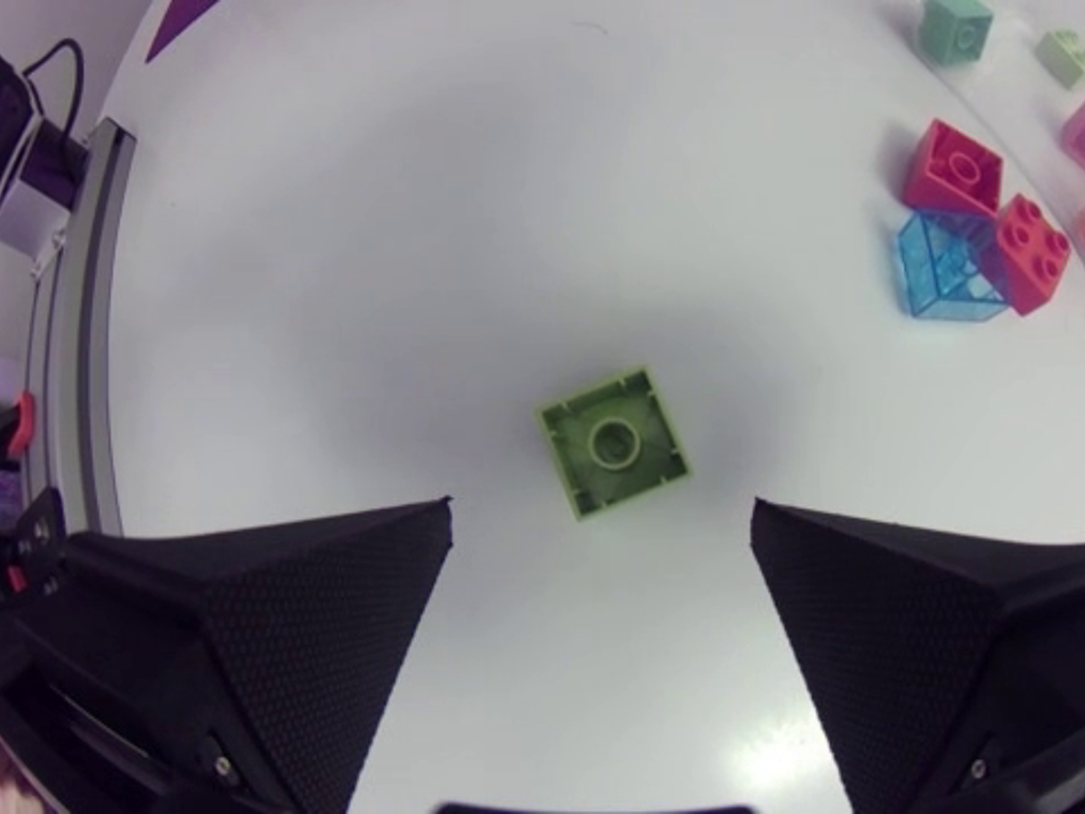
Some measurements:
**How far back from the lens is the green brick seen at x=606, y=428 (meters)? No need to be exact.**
0.13m

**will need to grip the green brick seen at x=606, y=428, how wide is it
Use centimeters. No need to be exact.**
3cm

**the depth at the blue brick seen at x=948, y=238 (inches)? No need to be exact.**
5in

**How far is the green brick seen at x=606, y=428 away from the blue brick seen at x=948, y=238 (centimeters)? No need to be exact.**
12cm

